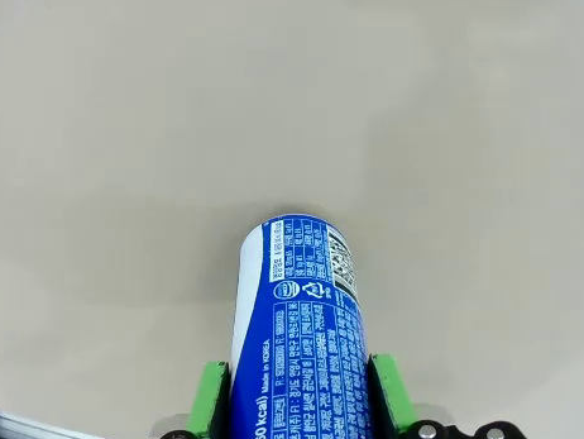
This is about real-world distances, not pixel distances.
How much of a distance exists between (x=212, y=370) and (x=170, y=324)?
11.7 cm

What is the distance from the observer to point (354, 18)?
178mm

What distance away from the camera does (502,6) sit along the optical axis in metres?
0.171

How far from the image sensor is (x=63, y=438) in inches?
19.82

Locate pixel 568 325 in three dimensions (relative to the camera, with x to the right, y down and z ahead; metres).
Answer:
(0.171, 0.063, 0.240)

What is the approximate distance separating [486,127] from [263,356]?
0.466 feet

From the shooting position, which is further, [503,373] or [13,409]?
[13,409]

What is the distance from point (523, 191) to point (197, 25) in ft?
0.563

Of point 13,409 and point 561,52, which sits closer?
point 561,52

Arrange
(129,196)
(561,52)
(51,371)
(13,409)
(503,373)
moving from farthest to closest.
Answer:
(13,409), (51,371), (503,373), (129,196), (561,52)

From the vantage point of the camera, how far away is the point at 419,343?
24.9cm

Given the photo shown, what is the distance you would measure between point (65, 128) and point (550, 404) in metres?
0.351

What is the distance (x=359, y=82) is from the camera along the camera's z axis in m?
0.190

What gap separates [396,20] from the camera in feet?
0.583

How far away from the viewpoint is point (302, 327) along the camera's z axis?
14.9cm

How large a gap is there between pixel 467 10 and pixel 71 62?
0.181m

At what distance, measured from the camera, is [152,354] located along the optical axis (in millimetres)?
264

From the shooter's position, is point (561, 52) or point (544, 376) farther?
point (544, 376)

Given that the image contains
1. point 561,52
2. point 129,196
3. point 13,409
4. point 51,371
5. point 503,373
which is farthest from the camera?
point 13,409

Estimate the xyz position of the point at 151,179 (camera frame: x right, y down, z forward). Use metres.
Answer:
(-0.068, -0.020, 0.214)

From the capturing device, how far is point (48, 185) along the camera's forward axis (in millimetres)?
218

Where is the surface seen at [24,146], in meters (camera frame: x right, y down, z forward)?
(-0.139, -0.040, 0.209)

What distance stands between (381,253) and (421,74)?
90mm
